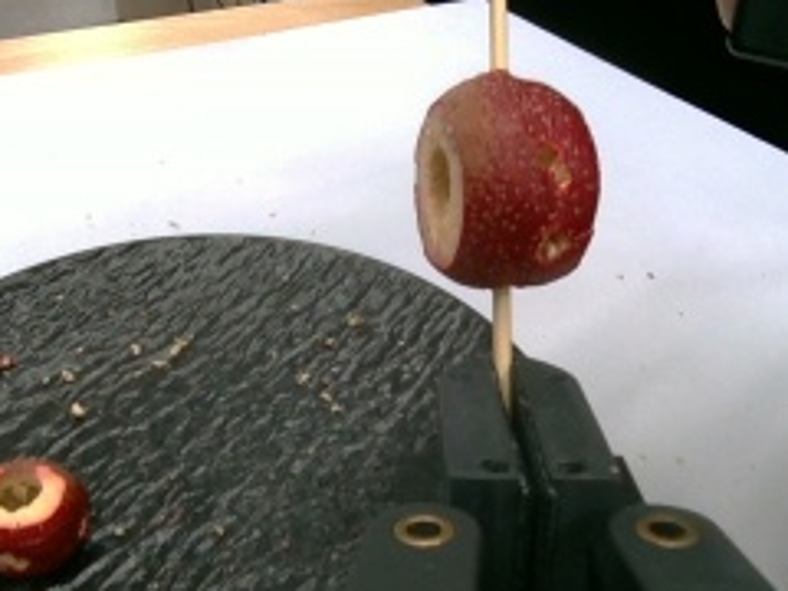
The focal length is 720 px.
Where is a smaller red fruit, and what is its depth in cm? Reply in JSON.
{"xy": [18, 517], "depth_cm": 16.5}
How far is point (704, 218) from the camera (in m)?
0.365
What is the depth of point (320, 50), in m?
0.447
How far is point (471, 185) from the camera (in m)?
0.078
